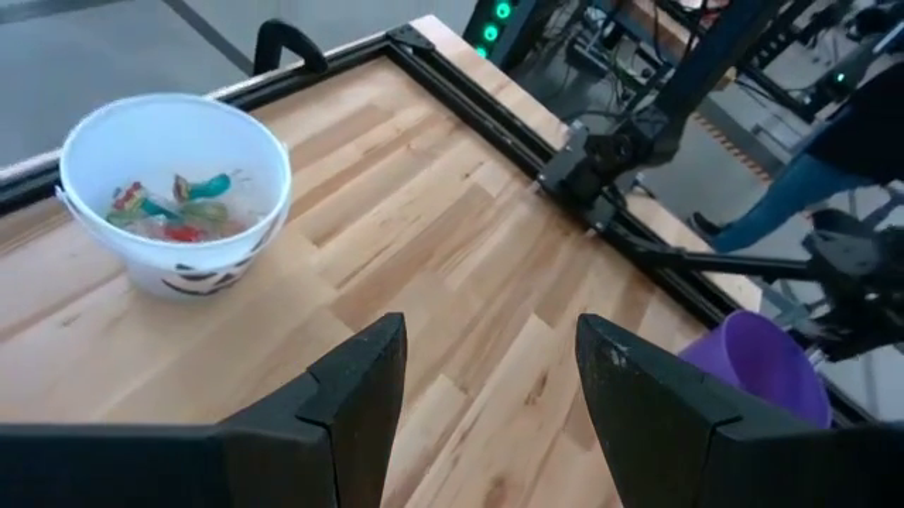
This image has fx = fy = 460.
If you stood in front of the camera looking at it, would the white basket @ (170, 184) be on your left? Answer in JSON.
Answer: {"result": "no"}
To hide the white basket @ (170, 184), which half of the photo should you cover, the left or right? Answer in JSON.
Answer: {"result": "left"}
